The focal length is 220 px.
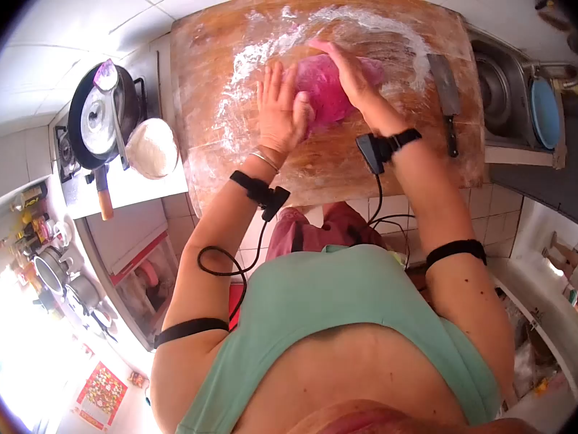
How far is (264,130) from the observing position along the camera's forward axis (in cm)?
39.8

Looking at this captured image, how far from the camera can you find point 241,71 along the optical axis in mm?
431

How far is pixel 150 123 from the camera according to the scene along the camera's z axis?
0.453 meters

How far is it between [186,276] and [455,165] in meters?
0.686

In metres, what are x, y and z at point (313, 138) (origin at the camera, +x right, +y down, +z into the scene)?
(0.055, -0.177, 0.478)

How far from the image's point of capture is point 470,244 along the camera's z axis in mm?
230

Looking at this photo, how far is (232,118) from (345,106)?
257mm

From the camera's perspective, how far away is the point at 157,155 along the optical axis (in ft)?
1.617

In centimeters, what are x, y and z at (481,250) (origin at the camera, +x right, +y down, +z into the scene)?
(26.8, 4.7, 22.0)

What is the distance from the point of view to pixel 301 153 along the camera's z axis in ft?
1.618

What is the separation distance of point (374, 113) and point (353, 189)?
8.91 inches

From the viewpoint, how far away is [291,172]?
51.3cm

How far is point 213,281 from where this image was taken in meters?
0.309

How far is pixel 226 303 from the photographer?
0.306 m

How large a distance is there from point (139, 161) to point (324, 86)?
1.639ft

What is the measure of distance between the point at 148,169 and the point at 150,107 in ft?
0.638

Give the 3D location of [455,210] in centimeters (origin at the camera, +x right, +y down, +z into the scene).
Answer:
(26.5, -1.1, 28.2)

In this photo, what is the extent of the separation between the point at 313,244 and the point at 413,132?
317mm
